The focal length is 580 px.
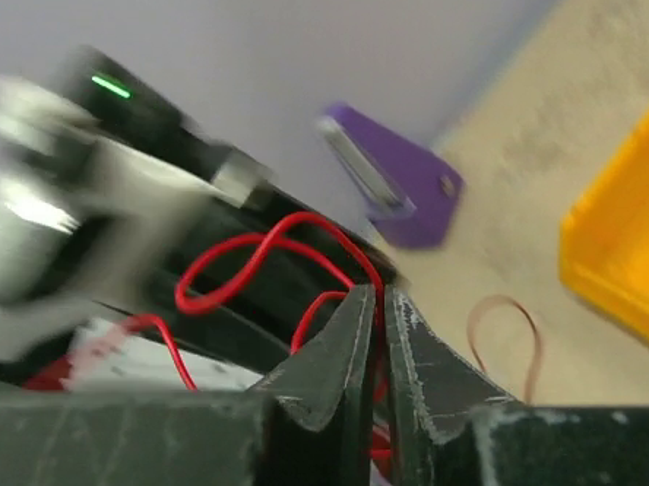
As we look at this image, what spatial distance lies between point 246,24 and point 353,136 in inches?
7.79

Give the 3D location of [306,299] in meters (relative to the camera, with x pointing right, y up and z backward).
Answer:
(-0.006, -0.021, -0.215)

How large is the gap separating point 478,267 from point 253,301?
474 mm

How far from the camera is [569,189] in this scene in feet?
1.984

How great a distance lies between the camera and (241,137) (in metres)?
0.741

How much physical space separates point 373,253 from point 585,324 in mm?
352

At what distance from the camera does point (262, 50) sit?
2.312 feet

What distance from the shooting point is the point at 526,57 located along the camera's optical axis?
0.756 m

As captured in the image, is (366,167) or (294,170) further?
(294,170)

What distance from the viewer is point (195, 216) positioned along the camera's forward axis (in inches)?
8.28

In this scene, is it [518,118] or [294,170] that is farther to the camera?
[294,170]

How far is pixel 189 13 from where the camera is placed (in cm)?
65.7

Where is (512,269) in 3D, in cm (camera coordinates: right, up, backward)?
(20.4, -2.9, -60.9)

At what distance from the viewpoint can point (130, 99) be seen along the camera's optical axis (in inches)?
10.28

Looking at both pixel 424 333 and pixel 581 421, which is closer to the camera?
pixel 581 421

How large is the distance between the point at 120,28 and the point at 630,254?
57.7cm

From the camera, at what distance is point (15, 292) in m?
0.196

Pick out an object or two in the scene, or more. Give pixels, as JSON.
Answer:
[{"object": "red strand", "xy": [266, 240]}]
